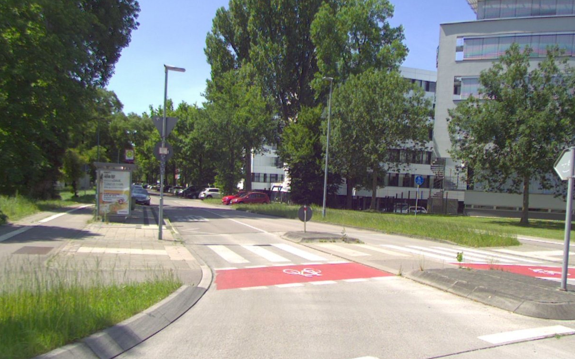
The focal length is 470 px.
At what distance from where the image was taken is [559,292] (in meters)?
7.20

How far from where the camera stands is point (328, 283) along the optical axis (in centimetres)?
835

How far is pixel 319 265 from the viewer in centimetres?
1030

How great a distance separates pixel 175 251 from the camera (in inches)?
475

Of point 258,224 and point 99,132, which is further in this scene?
point 99,132

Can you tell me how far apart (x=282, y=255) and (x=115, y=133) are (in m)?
67.8

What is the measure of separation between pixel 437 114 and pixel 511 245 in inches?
986

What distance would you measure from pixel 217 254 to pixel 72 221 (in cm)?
890

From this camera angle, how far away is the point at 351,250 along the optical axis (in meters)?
12.9

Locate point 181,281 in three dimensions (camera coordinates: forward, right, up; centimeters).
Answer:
(773, -175, -163)

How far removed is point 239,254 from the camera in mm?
11963

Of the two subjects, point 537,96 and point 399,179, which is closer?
point 537,96

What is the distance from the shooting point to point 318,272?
930 cm

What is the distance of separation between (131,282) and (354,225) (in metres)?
19.9

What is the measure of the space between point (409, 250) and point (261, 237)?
5.11 meters

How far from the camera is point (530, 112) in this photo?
1097 inches

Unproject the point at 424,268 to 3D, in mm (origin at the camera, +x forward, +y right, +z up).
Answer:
(9251, 2684, -1692)

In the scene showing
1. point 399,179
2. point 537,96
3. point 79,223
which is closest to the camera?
point 79,223

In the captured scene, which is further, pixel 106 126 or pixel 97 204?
pixel 106 126

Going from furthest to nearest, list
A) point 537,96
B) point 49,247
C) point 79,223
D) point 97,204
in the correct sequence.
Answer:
point 537,96 > point 97,204 > point 79,223 > point 49,247

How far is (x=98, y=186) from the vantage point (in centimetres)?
1904

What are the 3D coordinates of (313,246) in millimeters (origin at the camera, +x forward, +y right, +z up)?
(13976, 758, -1932)

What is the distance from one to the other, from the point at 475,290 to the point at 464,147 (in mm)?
26972
